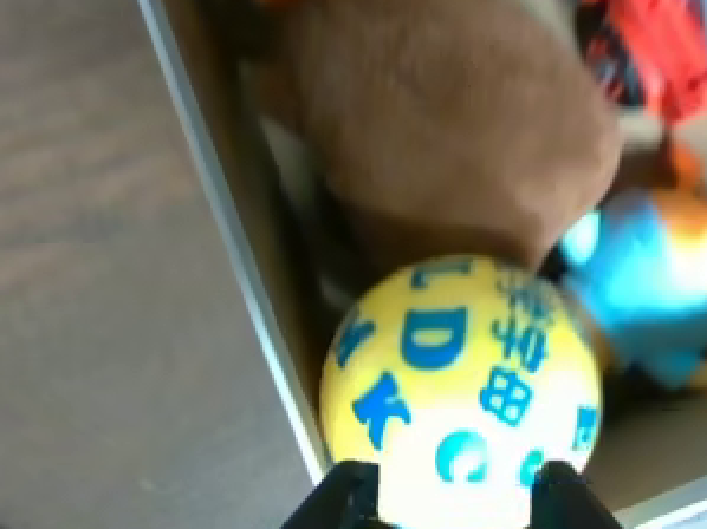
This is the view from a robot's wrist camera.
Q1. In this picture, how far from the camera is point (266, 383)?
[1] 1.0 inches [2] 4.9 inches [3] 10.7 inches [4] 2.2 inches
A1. [3] 10.7 inches

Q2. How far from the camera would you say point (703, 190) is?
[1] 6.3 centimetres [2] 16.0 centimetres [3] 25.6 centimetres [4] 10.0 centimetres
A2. [3] 25.6 centimetres

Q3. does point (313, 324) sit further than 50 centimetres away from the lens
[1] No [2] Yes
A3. [1] No

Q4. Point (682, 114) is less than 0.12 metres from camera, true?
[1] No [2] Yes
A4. [1] No

